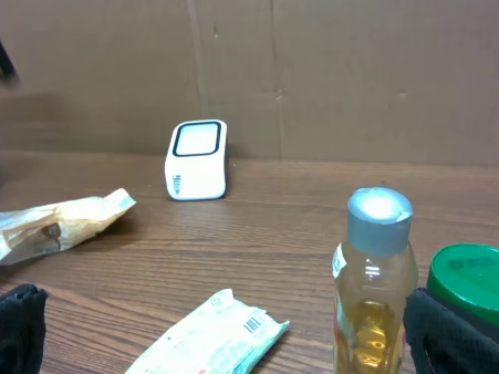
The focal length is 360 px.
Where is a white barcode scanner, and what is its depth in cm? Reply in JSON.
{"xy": [198, 154], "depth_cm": 53.5}
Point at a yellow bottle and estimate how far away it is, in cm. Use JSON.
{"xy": [375, 273], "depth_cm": 17.9}
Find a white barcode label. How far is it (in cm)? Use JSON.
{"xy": [339, 259], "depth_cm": 19.5}
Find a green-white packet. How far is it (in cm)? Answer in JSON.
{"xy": [218, 341], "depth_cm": 28.0}
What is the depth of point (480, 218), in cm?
42.4
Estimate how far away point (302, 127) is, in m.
0.613
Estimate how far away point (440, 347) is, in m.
0.080
